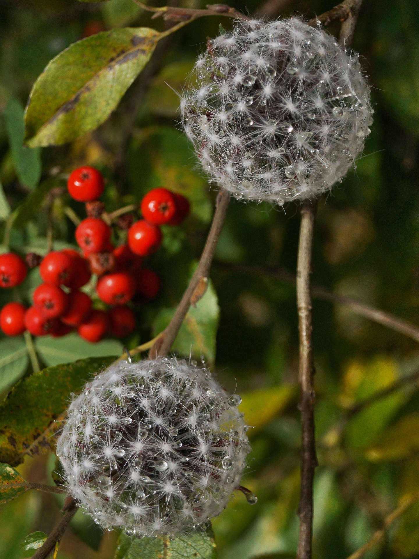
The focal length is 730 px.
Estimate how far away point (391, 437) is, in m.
0.224
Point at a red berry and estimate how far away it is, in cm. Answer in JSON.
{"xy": [116, 288], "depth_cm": 17.1}
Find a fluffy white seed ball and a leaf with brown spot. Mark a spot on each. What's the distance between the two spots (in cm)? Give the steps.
Fluffy white seed ball: at (153, 447), depth ≈ 13.6 cm
Leaf with brown spot: at (85, 84), depth ≈ 16.8 cm
Difference in the image plane ≈ 7.8 cm
Depth difference = 16.8 − 13.6 = 3.2 cm
Distance = √(difference in the image plane² + depth difference²) = √(7.8² + 3.2²) = 8.4 cm
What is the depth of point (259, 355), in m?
0.252
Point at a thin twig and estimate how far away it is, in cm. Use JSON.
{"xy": [195, 280], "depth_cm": 15.1}
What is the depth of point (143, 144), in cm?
21.2
